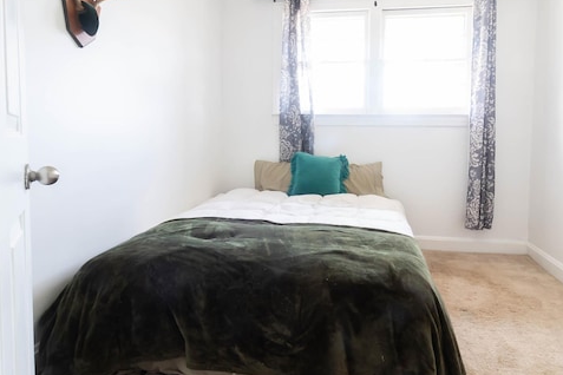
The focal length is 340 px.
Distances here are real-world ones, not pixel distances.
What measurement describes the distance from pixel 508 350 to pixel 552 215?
1.53 meters

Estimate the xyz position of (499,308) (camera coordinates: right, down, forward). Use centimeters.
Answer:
(140, 77, 214)

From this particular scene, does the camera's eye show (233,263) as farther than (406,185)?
No

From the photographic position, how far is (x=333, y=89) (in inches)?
133

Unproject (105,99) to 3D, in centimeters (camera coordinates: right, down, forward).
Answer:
(-97, -50, 198)

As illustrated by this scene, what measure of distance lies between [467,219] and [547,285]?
31.6 inches

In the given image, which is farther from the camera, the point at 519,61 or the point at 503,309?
the point at 519,61

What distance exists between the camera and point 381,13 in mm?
3164

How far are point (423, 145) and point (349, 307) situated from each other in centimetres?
236

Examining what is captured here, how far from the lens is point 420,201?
326cm

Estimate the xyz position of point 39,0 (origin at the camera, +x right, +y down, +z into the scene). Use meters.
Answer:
(-1.05, -0.82, 1.55)

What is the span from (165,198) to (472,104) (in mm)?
2757

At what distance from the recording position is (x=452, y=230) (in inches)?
127

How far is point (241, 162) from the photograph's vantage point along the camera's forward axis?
3.66 metres

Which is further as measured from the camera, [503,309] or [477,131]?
[477,131]

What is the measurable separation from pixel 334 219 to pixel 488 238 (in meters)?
1.95

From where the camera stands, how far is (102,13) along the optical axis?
6.26 ft

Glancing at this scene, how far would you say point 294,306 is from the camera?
1367 millimetres

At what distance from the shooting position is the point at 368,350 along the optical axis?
1.29 meters

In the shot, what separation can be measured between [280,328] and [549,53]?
10.1 feet

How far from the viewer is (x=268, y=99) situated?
3.54 m

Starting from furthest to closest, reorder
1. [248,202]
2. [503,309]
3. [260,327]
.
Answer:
[248,202] → [503,309] → [260,327]

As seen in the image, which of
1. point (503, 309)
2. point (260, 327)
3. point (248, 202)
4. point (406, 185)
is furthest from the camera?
point (406, 185)
